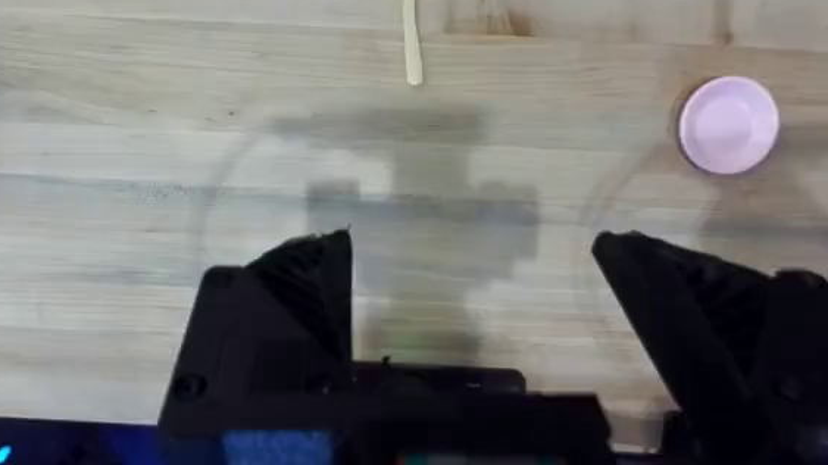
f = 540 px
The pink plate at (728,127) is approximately 0.081 m in width.
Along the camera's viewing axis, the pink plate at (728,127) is 0.446 m out.
